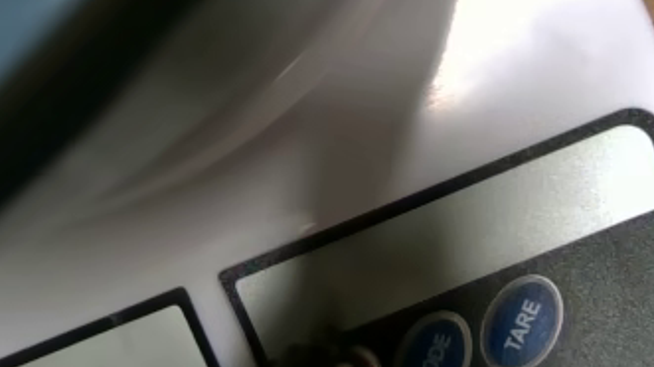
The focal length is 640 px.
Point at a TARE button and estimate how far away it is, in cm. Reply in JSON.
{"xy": [524, 324], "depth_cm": 9.5}
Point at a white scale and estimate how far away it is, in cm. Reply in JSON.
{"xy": [546, 56], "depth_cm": 9.4}
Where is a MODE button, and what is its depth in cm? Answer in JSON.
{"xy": [431, 360], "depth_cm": 9.7}
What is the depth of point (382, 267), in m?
0.096
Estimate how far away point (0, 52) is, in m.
0.110
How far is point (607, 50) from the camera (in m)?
0.093
